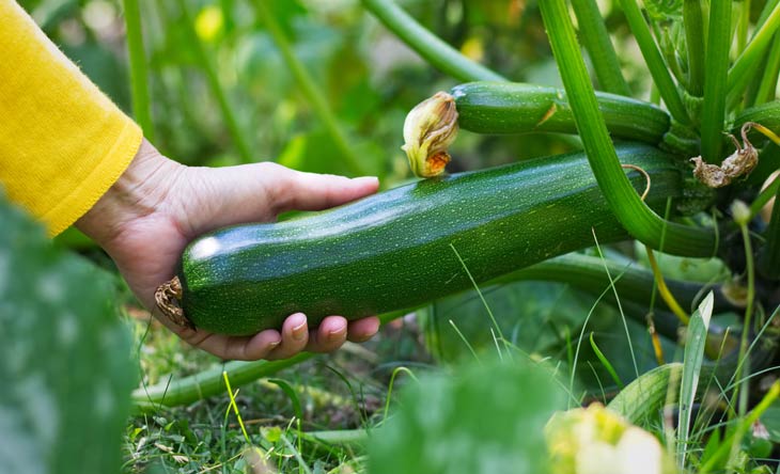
Prompt: Find the distance between the yellow knit cuff at (95, 180) and the green grass blade at (692, 373). Roughly is fine.
Response: 0.37 m

Prompt: Which is nearer in depth, the yellow knit cuff or the green grass blade at (692, 373)?
Response: the green grass blade

Prompt: Find the distance between point (3, 82) and the zucchini at (406, 242). Roughly is fine.
Response: 0.25 m

Prompt: Please tell me the depth of the zucchini at (406, 242) as seen from the camera. Roughly is fine.
Response: 0.82 m

Prompt: the depth at point (443, 132)? Roughly is fine.
Response: 0.83 m

Prompt: Along the viewing direction, how far away is point (605, 219)? Roughly is fine.
Response: 0.84 m

